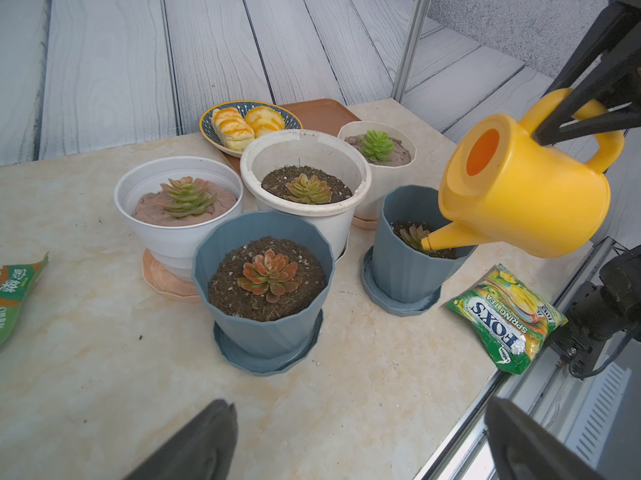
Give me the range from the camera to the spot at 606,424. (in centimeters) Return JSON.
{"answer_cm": 31}
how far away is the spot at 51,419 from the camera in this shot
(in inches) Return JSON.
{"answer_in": 11}
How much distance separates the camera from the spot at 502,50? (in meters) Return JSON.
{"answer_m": 0.67}
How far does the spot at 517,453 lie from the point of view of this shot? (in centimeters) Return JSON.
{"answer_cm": 7}
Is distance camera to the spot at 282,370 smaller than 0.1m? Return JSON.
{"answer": false}
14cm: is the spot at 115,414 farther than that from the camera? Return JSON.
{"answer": true}
